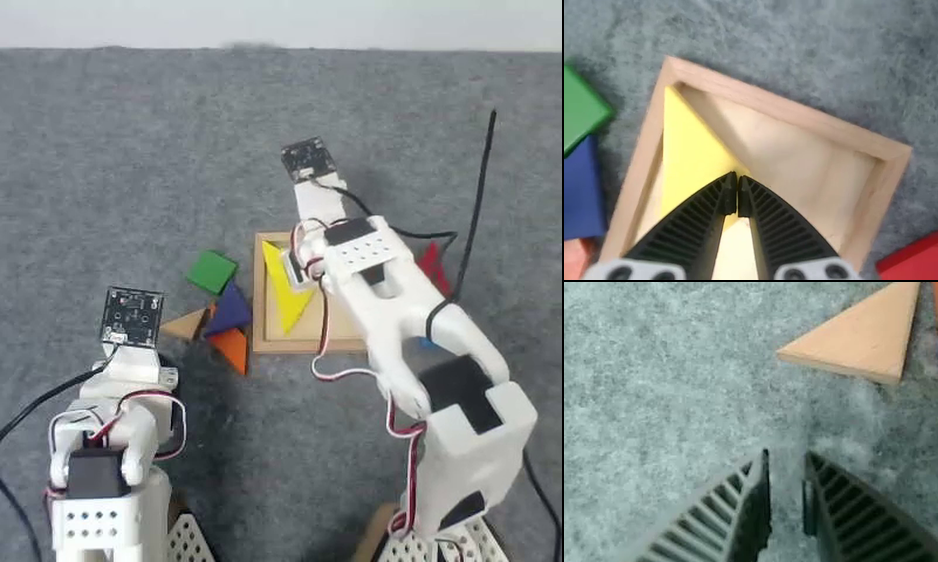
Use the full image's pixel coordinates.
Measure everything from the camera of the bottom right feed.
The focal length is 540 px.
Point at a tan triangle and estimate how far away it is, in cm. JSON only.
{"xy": [859, 336], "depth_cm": 14.7}
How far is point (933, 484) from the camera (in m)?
0.148
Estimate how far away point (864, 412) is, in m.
0.154
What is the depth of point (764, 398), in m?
0.157
